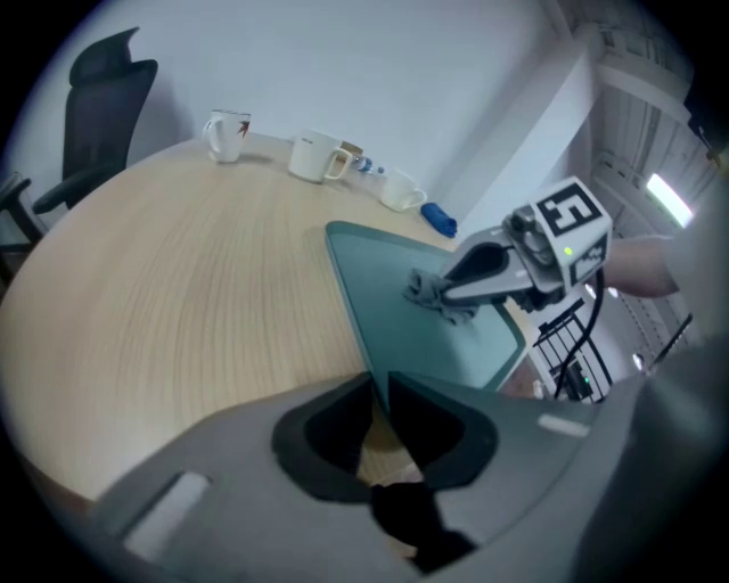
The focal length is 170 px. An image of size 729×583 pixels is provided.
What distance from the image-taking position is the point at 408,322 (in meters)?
0.161

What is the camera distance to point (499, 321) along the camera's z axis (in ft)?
0.840

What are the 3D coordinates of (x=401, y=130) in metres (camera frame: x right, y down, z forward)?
(0.170, -0.807, 0.679)

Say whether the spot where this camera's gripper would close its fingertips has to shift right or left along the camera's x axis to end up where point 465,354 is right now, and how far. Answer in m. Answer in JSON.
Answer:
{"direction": "right", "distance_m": 0.097}

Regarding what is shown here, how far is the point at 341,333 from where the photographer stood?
12.5cm

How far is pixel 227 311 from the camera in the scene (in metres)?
0.093

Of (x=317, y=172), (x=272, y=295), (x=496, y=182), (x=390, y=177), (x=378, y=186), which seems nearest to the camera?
(x=272, y=295)

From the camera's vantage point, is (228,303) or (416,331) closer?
(228,303)

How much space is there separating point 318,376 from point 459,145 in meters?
1.298

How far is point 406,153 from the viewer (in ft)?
2.574

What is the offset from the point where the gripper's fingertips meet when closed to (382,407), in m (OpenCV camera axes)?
(0.002, 0.034, 0.001)

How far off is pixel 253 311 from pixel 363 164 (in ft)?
2.481

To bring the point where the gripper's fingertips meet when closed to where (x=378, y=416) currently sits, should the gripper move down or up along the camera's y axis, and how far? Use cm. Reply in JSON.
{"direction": "down", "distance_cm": 4.0}

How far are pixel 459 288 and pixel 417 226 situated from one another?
304mm

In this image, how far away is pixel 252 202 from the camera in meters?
0.181

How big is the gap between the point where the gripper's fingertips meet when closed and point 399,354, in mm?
29

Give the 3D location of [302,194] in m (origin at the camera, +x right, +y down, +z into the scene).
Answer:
(-0.110, -0.159, 0.256)

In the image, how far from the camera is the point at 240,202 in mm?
171

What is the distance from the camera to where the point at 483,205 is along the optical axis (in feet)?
2.974

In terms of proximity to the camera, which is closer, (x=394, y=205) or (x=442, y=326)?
(x=442, y=326)

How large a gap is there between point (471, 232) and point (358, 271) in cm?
122.2

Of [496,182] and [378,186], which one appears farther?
[496,182]

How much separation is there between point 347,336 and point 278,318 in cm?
5.2

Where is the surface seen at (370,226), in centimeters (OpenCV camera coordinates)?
(0.5, -10.8, 28.3)

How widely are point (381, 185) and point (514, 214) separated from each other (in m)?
0.572

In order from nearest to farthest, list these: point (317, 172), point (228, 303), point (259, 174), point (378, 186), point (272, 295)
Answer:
point (228, 303) → point (272, 295) → point (259, 174) → point (317, 172) → point (378, 186)

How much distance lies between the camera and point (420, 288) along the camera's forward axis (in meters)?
0.182
